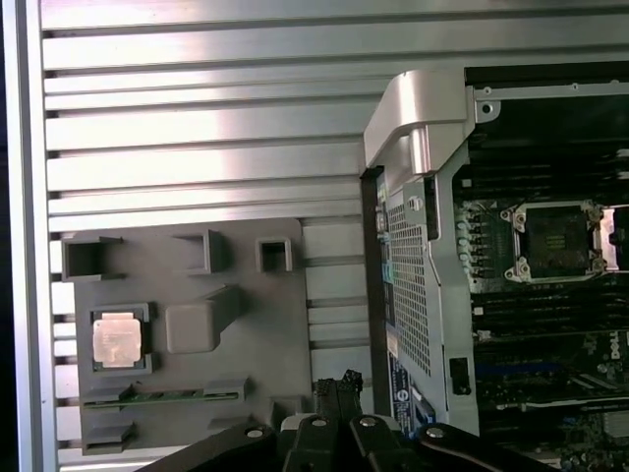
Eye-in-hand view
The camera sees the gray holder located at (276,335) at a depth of 37.0 cm.
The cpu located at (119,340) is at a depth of 35.0 cm.
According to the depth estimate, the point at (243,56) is 38.2 cm from the camera.
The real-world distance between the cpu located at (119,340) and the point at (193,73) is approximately 26.4 cm.
